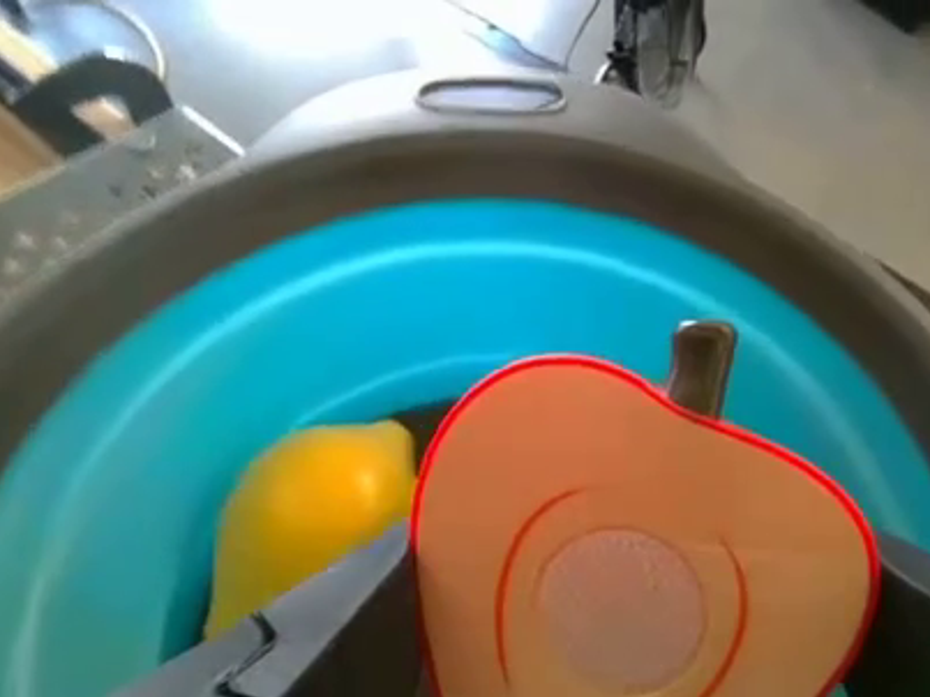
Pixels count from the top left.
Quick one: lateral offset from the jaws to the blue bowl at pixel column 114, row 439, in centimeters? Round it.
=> Estimate: 10 cm left.
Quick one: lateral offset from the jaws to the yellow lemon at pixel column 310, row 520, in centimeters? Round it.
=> Estimate: 6 cm left.
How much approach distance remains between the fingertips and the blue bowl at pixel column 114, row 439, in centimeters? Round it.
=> Roughly 4 cm ahead of the tips.
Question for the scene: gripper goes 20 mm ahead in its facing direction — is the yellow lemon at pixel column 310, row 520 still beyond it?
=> yes
